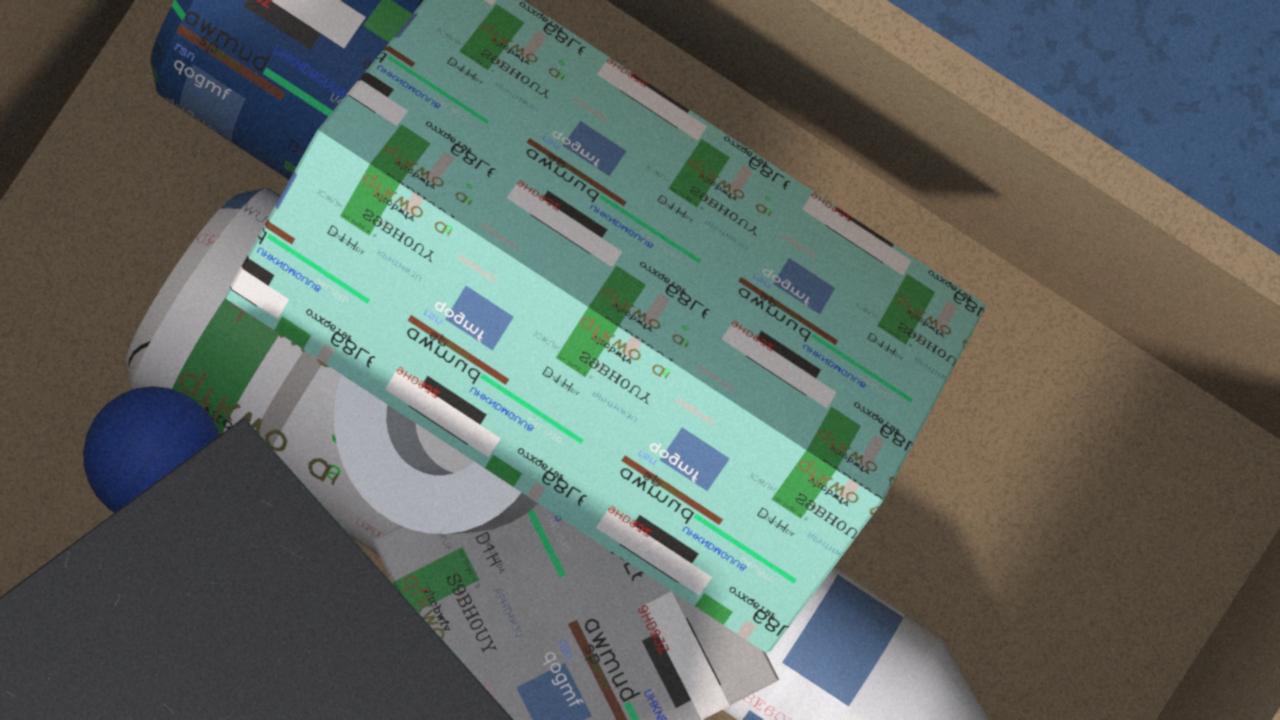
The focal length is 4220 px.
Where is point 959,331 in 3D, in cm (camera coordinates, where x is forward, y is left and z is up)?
(112.1, -8.5, 0.8)

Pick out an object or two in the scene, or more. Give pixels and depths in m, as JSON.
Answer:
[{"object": "ball", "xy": [142, 441], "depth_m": 1.191}]

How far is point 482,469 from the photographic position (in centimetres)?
114.5

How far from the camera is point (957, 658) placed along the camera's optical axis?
1.273 metres

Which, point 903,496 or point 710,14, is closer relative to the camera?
point 710,14

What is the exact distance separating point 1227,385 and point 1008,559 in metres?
0.088

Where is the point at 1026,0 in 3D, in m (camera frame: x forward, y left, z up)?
(1.291, -0.118, 0.110)

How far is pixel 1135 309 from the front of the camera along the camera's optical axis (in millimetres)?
1214

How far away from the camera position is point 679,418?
1.070 meters

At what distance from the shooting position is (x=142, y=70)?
1285 millimetres

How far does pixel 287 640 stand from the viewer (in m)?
1.040

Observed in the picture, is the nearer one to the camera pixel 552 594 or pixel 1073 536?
pixel 552 594

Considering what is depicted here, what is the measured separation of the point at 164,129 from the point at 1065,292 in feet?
0.910

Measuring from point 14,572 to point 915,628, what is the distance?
0.273 meters

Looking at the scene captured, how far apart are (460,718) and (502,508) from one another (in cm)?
12.1

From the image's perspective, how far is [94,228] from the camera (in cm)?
128.1

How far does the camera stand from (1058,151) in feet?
3.497
